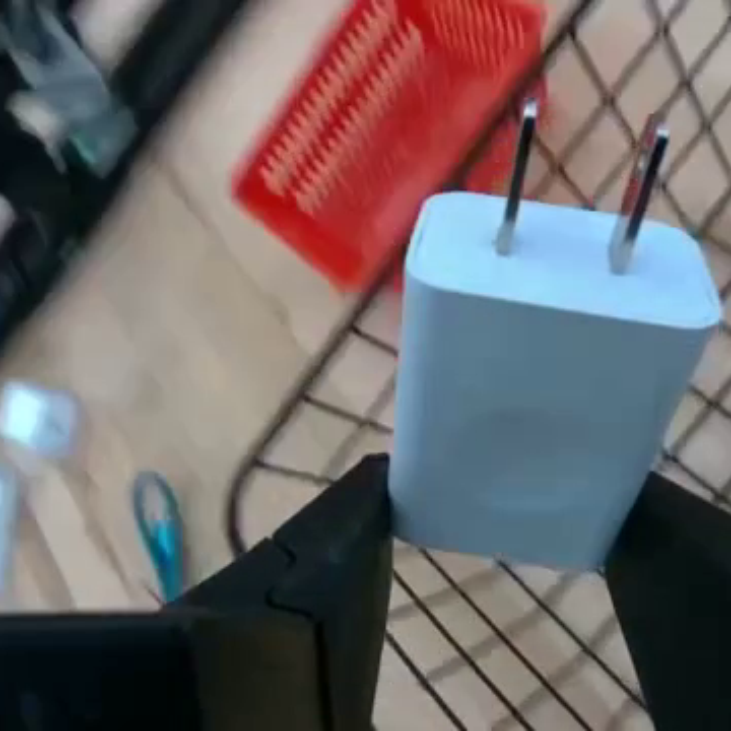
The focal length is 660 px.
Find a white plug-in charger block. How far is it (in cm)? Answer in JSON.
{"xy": [553, 396], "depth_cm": 7.1}
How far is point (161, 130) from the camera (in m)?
0.475
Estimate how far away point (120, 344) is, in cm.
45.2
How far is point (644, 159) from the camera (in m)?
0.064
